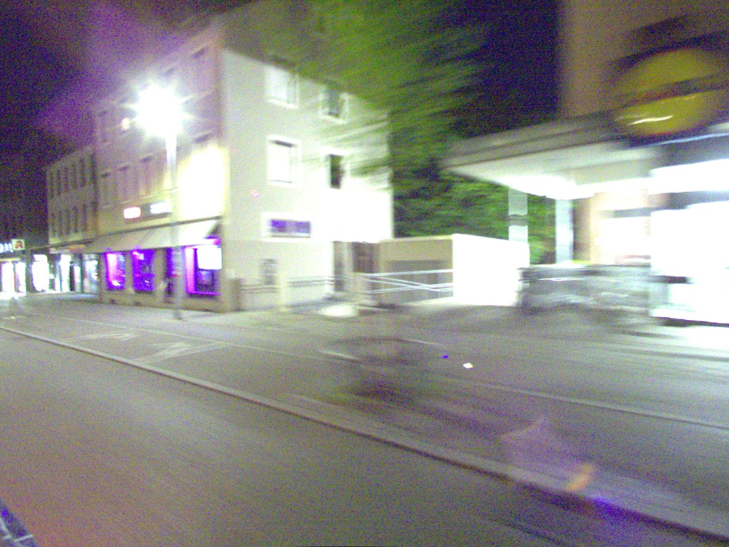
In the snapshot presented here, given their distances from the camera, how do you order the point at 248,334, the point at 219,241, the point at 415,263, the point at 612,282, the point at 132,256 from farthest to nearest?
the point at 132,256
the point at 415,263
the point at 219,241
the point at 612,282
the point at 248,334

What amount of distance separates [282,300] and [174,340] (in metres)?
4.76

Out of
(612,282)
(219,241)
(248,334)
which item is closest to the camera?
(248,334)

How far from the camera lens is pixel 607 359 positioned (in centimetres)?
640

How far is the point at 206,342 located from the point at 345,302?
26.4ft

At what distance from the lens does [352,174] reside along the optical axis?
5.25m

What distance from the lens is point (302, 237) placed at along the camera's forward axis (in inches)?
665

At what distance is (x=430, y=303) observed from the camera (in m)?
14.4

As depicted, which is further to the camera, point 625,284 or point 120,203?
point 120,203

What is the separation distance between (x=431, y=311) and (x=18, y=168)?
38.5 metres

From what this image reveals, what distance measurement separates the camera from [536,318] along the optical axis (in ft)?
32.8

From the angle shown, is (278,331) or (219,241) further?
(219,241)

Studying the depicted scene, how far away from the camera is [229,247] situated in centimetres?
1442

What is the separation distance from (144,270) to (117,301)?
9.72ft

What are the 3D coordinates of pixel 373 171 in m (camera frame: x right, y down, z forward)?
(0.10, -1.13, 5.18)

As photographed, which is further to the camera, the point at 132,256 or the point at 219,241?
the point at 132,256

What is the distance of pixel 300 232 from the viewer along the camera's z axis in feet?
60.6

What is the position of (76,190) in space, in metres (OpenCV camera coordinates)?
(-20.22, -5.66, 31.11)

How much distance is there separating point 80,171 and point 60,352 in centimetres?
2668

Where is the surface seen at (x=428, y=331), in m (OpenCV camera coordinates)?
(1.32, 1.15, 9.43)

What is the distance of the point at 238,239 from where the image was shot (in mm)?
14642

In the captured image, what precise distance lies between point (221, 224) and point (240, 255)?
1151 millimetres

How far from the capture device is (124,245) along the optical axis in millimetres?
18154
